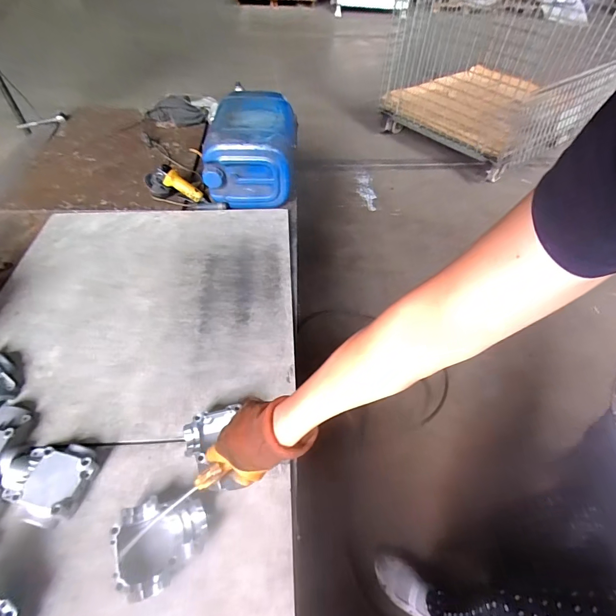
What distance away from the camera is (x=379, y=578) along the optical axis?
0.95 m

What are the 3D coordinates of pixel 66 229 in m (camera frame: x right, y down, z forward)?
(-0.778, -0.252, 1.157)

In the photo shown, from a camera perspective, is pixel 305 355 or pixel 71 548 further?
pixel 305 355

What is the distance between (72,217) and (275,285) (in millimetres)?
750

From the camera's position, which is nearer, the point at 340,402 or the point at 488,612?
the point at 340,402

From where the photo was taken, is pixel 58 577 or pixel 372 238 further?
pixel 372 238

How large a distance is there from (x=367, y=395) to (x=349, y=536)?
32.24 inches

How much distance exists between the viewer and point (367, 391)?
1.281 ft

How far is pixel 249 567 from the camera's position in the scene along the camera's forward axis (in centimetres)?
60.7

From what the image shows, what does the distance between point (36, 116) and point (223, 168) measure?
5.863ft

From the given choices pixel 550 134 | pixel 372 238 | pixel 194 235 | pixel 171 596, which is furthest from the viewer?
pixel 550 134

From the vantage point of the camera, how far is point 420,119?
2.45 m

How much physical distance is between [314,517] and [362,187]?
6.110 feet

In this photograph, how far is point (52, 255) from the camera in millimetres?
1076

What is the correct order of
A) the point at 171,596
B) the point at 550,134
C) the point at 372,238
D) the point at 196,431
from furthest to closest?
the point at 550,134, the point at 372,238, the point at 196,431, the point at 171,596

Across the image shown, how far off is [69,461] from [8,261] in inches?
28.62

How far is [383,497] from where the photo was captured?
1.04 metres

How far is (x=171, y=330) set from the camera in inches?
35.81

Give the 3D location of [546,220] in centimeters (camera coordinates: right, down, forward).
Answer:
(15.0, -5.5, 22.5)

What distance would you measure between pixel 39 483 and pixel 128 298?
1.549 feet

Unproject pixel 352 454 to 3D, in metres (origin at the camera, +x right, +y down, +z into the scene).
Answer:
(0.133, 0.436, 1.066)

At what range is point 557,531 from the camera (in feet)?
2.96

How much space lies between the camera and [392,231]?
6.525 feet
